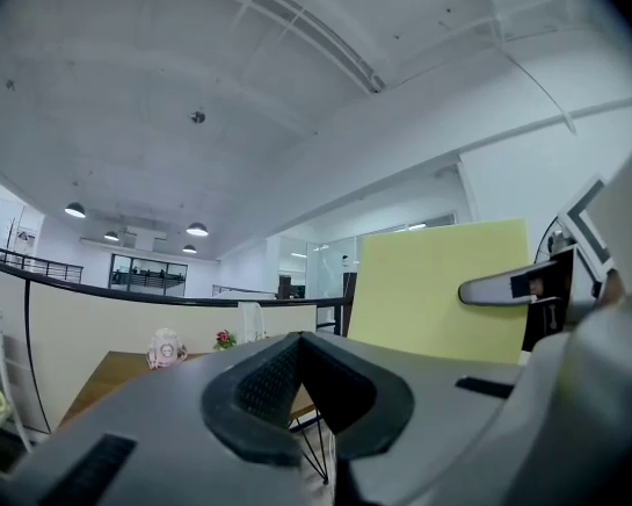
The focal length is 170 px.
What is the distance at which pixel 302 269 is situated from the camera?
4.697m

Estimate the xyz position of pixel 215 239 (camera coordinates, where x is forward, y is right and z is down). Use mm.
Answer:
(5646, -3606, -452)

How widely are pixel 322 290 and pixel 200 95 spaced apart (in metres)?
4.686

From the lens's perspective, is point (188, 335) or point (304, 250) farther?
point (304, 250)

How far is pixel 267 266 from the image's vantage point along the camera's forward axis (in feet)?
12.402

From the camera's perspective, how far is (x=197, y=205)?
419.7 centimetres

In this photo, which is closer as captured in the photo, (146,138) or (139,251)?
(146,138)

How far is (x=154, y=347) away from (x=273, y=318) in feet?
2.160

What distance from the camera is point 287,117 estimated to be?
2.100 metres

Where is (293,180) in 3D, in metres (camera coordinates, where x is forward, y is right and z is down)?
(2.620, -0.337, -1.153)

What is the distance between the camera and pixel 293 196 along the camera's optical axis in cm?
257.4

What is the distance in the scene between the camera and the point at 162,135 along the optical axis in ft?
6.446

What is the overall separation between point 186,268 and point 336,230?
17.031 feet

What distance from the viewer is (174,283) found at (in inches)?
191.61

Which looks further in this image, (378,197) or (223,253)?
(223,253)

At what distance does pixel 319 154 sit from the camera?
7.317 feet

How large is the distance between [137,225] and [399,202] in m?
7.665
